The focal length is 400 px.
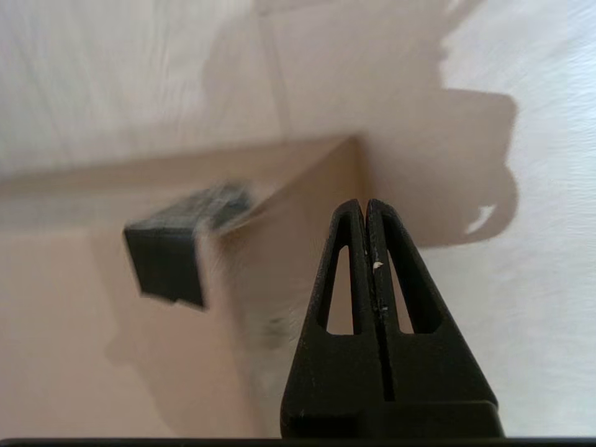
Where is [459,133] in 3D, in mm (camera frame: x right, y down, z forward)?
(98, -54, 234)

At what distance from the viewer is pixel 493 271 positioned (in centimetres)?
25.7

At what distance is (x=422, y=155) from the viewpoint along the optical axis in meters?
0.245

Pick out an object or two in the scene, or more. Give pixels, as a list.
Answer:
- tape [171, 260]

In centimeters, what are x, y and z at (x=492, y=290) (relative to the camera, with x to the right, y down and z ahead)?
(13.3, 4.6, 26.2)

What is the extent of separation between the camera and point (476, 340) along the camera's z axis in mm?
278

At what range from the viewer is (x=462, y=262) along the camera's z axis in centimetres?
26.2

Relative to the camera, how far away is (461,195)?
9.72 inches

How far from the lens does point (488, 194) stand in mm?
241

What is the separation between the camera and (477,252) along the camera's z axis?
0.257m

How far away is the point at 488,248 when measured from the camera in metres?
0.253
